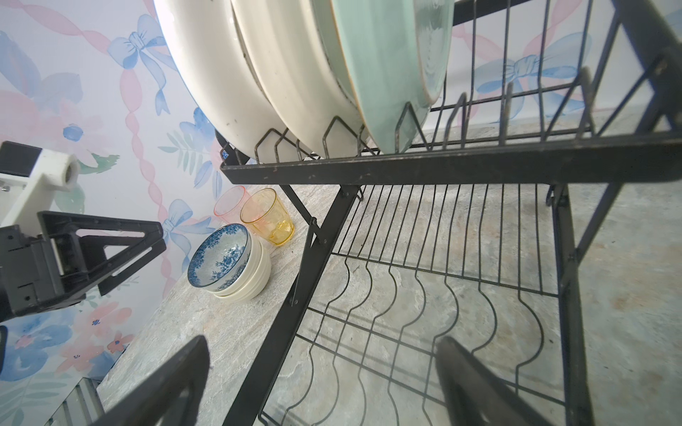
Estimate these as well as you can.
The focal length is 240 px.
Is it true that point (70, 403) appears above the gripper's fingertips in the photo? No.
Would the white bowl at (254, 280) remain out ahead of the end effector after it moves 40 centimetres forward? no
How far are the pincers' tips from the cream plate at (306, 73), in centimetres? My estimate: 13.4 centimetres.
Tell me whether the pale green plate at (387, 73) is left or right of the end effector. Right.
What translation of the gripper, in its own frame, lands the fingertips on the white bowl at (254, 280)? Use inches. Move 4.2 inches left, 7.0 inches down and 9.5 inches forward.
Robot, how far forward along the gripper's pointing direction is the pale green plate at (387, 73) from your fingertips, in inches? Roughly 2.6 inches ahead of the tips.
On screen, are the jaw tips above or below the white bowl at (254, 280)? In the 2D image, the jaw tips are below the white bowl at (254, 280).
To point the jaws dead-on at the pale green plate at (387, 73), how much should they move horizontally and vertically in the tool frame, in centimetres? It's 3.2 centimetres right and 9.2 centimetres up.
